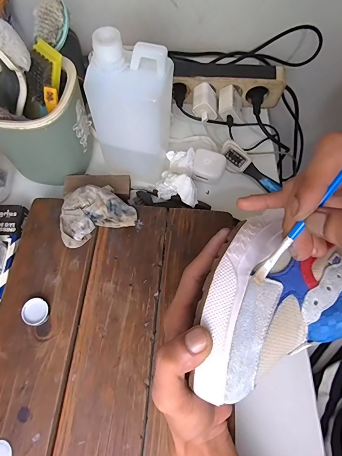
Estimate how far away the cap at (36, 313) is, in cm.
34.6
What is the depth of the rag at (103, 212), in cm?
38.2
